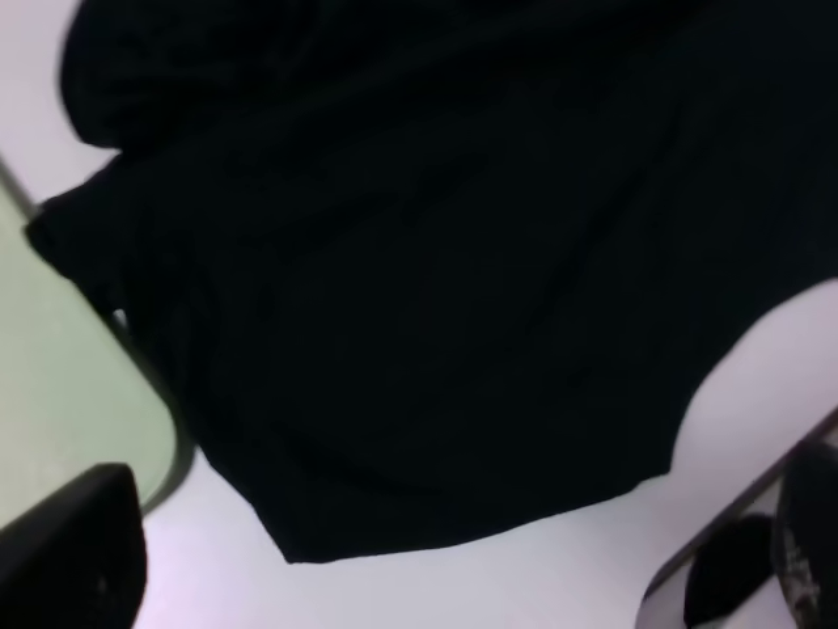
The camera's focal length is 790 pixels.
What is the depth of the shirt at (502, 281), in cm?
40.7
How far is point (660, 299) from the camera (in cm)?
41.6
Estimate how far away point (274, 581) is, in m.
0.39
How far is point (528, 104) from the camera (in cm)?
42.9
